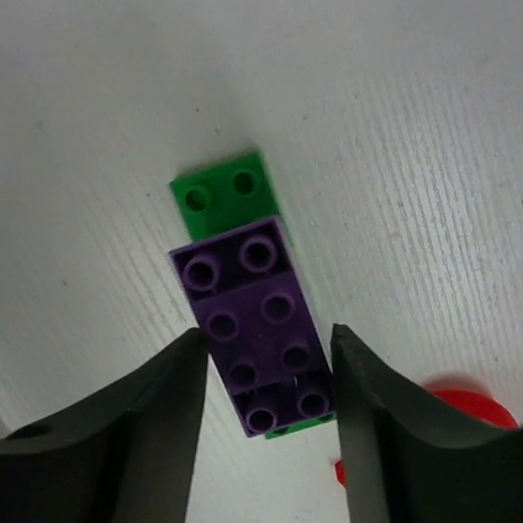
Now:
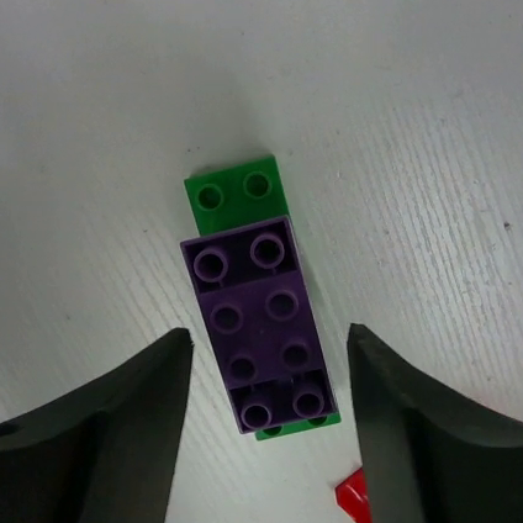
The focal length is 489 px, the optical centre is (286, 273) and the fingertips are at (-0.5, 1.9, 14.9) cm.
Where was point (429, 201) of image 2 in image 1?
[447, 174]
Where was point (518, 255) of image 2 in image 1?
out of view
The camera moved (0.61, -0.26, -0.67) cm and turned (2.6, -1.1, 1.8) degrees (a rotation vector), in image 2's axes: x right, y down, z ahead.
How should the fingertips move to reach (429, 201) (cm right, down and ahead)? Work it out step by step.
Match in image 1: (447, 174)
Lens distortion: small
With the camera's turn undone = (447, 174) rotated by (-2.6, 1.1, -1.8) degrees = (453, 191)
Shift in x = 453 − 429 = 24 px
Pixels from centre = 453 − 286 = 167 px
Depth = (focal length × move right − pixels from centre × move ahead) / shift = (489 × 0.61 − 167 × (-0.67)) / 24 = (298.29 − (-111.89)) / 24 = 410.18 / 24 = 17.1 cm
Right of the camera = (x − centre x) × depth / focal length = (429 − 286) × 17.1 / 489 = 5.0 cm
Down from the camera = (y − centre y) × depth / focal length = (201 − 273) × 17.1 / 489 = -2.5 cm
Offset = (right, down, depth) − fingertips = (5.0, -2.5, 17.1) − (-0.5, 1.9, 14.9) = (5.5, -4.4, 2.2) cm
Between the fingers? no
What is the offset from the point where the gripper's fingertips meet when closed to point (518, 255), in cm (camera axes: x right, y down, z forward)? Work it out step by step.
Match in image 1: out of view, so can't triangulate
Depth by eye ≈ 17.5 cm
Right of the camera = (x − centre x) × depth / focal length = (518 − 286) × 17.5 / 489 = 8.3 cm
Down from the camera = (y − centre y) × depth / focal length = (255 − 273) × 17.5 / 489 = -0.6 cm
Offset = (right, down, depth) − fingertips = (8.3, -0.6, 17.5) − (-0.5, 1.9, 14.9) = (8.8, -2.5, 2.6) cm
Between the fingers? no
